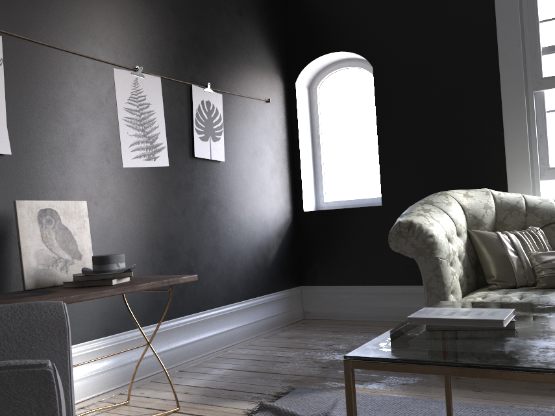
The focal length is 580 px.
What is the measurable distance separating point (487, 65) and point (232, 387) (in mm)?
3427

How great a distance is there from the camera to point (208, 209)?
4.60 metres

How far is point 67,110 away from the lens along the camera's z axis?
3454 millimetres

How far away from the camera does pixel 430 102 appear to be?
5.18 meters

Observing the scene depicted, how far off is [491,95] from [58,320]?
4.43 meters

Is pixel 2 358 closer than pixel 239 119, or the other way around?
pixel 2 358

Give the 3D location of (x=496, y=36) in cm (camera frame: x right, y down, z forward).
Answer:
(185, -145, 490)

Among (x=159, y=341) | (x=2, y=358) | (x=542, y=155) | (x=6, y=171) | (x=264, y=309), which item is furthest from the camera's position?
(x=264, y=309)

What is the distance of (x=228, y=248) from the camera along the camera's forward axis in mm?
4795

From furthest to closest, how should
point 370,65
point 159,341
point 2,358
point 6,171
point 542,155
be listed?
point 370,65, point 542,155, point 159,341, point 6,171, point 2,358

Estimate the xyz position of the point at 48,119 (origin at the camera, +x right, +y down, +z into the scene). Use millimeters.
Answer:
(-1326, -514, 3330)

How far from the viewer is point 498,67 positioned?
4.90 metres

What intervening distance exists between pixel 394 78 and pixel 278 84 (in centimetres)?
115

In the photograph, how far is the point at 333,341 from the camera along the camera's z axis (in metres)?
4.58

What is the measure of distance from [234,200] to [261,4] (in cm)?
201

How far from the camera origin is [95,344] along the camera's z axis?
3496mm

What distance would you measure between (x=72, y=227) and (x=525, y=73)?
372 centimetres

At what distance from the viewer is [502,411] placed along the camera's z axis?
8.89 ft

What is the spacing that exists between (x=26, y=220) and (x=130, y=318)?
3.92 ft

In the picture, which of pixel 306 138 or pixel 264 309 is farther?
pixel 306 138

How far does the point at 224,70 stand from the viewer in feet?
16.2

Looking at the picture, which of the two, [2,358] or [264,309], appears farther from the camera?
[264,309]

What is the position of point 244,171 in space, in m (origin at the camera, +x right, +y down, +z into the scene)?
(-0.29, -0.33, 5.09)
